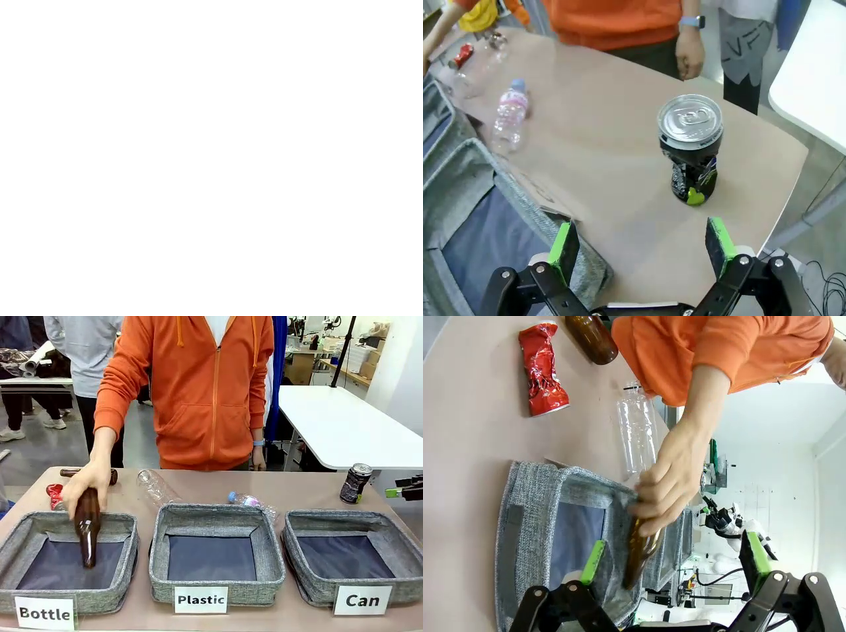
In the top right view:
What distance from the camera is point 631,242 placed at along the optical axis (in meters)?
0.274

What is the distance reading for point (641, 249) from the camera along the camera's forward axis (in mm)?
268

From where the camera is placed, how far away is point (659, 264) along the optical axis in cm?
25.5

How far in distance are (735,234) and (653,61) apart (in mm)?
479

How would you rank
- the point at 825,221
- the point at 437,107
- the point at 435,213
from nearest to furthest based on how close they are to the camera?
the point at 435,213 → the point at 437,107 → the point at 825,221

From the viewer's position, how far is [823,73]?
0.402m

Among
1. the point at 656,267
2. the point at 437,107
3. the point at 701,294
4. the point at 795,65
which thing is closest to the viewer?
the point at 701,294

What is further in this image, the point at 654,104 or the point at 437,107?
the point at 437,107

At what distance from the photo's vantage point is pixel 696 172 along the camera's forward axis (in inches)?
8.97

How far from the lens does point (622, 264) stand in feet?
0.854

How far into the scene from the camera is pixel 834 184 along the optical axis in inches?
43.68

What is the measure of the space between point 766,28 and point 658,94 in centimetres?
64.8

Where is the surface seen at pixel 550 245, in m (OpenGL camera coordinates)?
(-0.106, -0.105, -0.272)

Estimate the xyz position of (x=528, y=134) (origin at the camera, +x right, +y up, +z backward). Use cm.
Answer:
(-19.2, 5.0, -40.0)

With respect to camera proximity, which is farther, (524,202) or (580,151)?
(580,151)

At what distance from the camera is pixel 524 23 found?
7.881 feet

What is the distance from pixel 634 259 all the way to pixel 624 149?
0.522ft

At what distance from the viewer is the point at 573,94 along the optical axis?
443mm

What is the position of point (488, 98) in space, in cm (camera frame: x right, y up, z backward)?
(-36.2, 15.7, -49.8)

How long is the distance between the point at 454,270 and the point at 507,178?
0.665ft

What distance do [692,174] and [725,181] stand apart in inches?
3.55

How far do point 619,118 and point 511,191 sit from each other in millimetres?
207

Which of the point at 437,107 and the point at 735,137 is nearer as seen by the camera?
the point at 735,137
